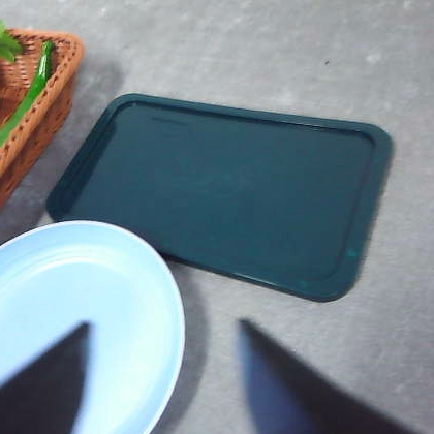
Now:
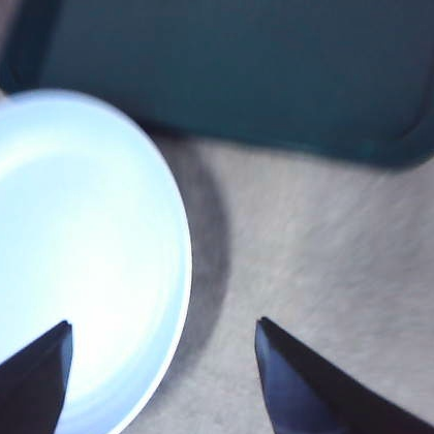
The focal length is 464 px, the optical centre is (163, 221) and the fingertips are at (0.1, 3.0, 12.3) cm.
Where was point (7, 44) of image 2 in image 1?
[61, 186]
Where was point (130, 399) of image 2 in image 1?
out of view
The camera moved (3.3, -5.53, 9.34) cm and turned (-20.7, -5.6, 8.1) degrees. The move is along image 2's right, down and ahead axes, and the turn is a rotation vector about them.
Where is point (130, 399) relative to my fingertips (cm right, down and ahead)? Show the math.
In image 1: out of view, so can't triangulate
Depth ≈ 22.1 cm
Right of the camera = (x - centre x) · depth / focal length = (130 - 163) · 22.1 / 464 = -1.6 cm
Down from the camera = (y - centre y) · depth / focal length = (399 - 221) · 22.1 / 464 = 8.5 cm
From the fingertips = (right, down, depth) - fingertips = (-1.6, 8.5, 22.1) - (0.1, 3.0, 12.3) = (-1.7, 5.5, 9.8) cm
Between the fingers? no
